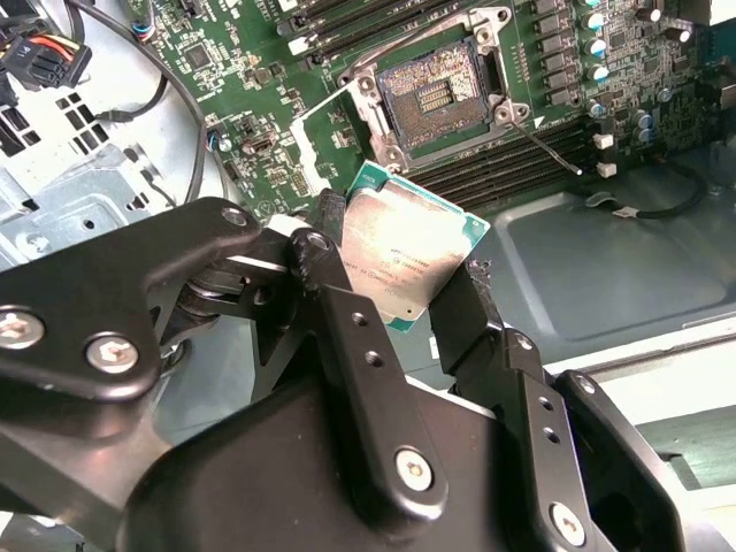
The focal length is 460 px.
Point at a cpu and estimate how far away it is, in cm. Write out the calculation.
Position in the image: (406, 254)
Opposite edges: (344, 223), (448, 278)
Apparent size = sqrt((448 - 344)^2 + (278 - 223)^2) = 118 px
Actual size: about 3.9 cm
Distance from the camera = focal length * actual size / apparent size = 460 * 3.9 / 118 = 15.2 cm
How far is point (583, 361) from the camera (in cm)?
19.3
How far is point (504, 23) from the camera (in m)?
0.249
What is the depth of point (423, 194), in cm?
14.1
